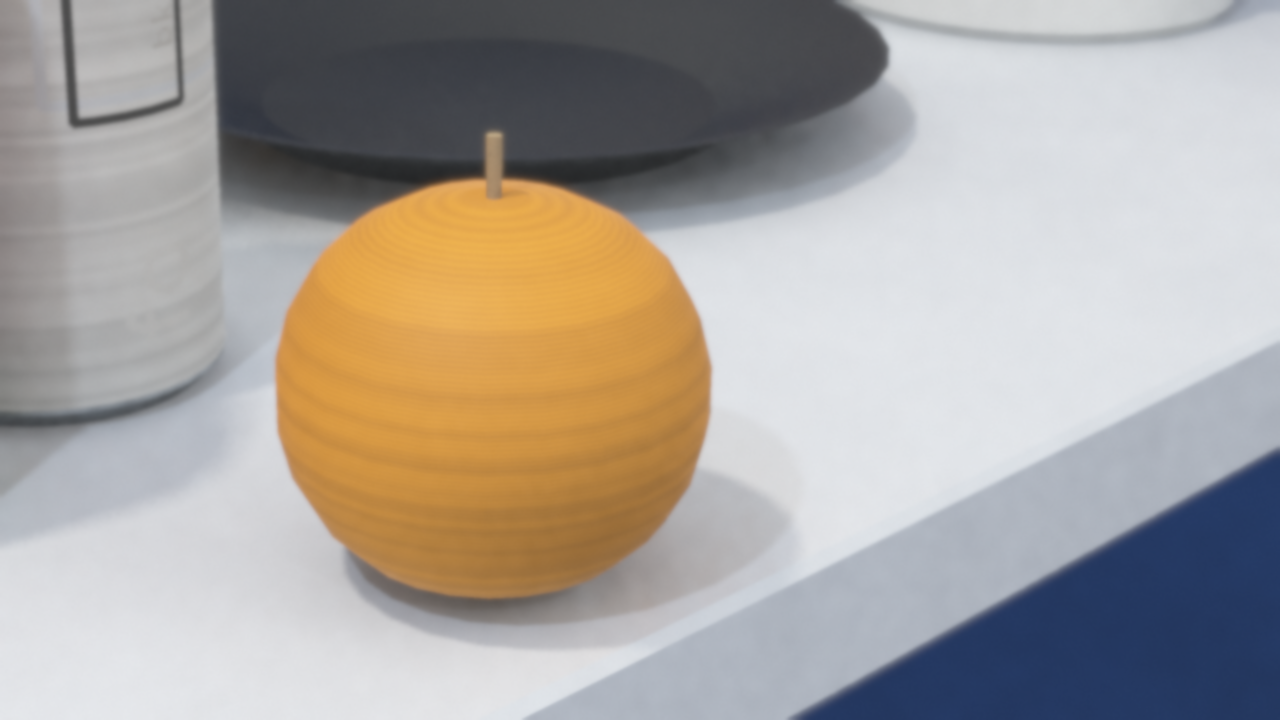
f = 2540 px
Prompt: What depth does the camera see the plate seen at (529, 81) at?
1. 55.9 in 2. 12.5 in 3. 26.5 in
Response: 3

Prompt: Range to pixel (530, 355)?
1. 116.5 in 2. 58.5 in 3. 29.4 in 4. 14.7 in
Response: 4

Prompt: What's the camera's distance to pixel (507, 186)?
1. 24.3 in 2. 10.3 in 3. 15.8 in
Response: 3

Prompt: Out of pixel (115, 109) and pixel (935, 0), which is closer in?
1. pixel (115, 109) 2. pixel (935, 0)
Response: 1

